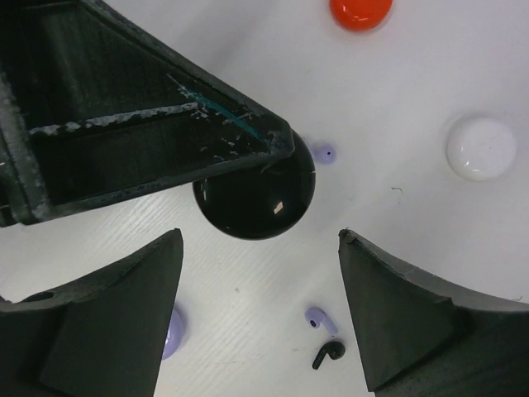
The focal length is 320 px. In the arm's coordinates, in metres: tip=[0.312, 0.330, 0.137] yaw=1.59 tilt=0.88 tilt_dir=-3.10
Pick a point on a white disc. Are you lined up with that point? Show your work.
White disc: pixel (481, 147)
Where the gripper would land if lowered straight down: (260, 236)
Error right in the image: about 0.166 m
Error up in the image: about 0.057 m
Image right, in the arm's axes = (cos(yaw), sin(yaw)) = (cos(1.59), sin(1.59)) = (-0.019, 1.000)
Image up, in the arm's axes = (-sin(yaw), cos(yaw)) = (-1.000, -0.019)
Move = error right * image right + error up * image up = 0.166 * (-0.019, 1.000) + 0.057 * (-1.000, -0.019) = (-0.060, 0.165) m
Target = tip + move = (0.312, 0.330) + (-0.060, 0.165) = (0.252, 0.495) m
Distance to move = sqrt((-0.060)^2 + 0.165^2) = 0.176 m
Lined up (within 0.02 m)? 0.176 >= 0.02, so no
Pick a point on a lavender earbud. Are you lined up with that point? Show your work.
Lavender earbud: pixel (321, 318)
Where the gripper would land if lowered straight down: (260, 236)
Error right in the image: about 0.045 m
Error up in the image: about -0.083 m
Image right, in the arm's axes = (cos(yaw), sin(yaw)) = (cos(1.59), sin(1.59)) = (-0.019, 1.000)
Image up, in the arm's axes = (-sin(yaw), cos(yaw)) = (-1.000, -0.019)
Move = error right * image right + error up * image up = 0.045 * (-0.019, 1.000) + (-0.083) * (-1.000, -0.019) = (0.082, 0.047) m
Target = tip + move = (0.312, 0.330) + (0.082, 0.047) = (0.394, 0.377) m
Distance to move = sqrt(0.082^2 + 0.047^2) = 0.095 m
Lined up (within 0.02 m)? 0.095 >= 0.02, so no
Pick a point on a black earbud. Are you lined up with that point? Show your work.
Black earbud: pixel (335, 348)
Where the gripper would land if lowered straight down: (260, 236)
Error right in the image: about 0.058 m
Error up in the image: about -0.108 m
Image right, in the arm's axes = (cos(yaw), sin(yaw)) = (cos(1.59), sin(1.59)) = (-0.019, 1.000)
Image up, in the arm's axes = (-sin(yaw), cos(yaw)) = (-1.000, -0.019)
Move = error right * image right + error up * image up = 0.058 * (-0.019, 1.000) + (-0.108) * (-1.000, -0.019) = (0.107, 0.060) m
Target = tip + move = (0.312, 0.330) + (0.107, 0.060) = (0.419, 0.390) m
Distance to move = sqrt(0.107^2 + 0.060^2) = 0.123 m
Lined up (within 0.02 m)? 0.123 >= 0.02, so no
